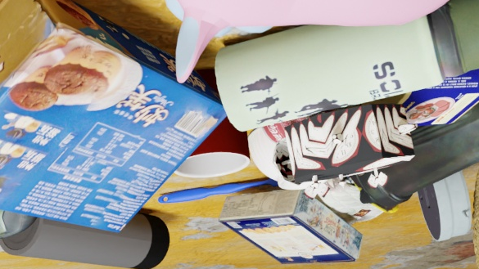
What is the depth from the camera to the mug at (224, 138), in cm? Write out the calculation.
Edge pixels: (213, 69), (190, 177)
Actual span across the line of sight ≈ 10.7 cm
Span in the image = √((213 − 190)² + (177 − 69)²) = 110 px
Focal length ≈ 750 px
Distance = focal length × actual span / span in the image = 750 × 10.7 / 110 = 73.0 cm
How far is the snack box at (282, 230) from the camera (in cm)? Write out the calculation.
Edge pixels: (242, 193), (344, 260)
Actual span across the line of sight ≈ 16.9 cm
Span in the image = √((344 − 242)² + (260 − 193)²) = 122 px
Distance = focal length × actual span / span in the image = 750 × 16.9 / 122 = 103.9 cm
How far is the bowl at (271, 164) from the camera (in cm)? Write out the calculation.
Edge pixels: (260, 127), (310, 195)
Actual span across the line of sight ≈ 9.9 cm
Span in the image = √((310 − 260)² + (195 − 127)²) = 84 px
Distance = focal length × actual span / span in the image = 750 × 9.9 / 84 = 88.4 cm
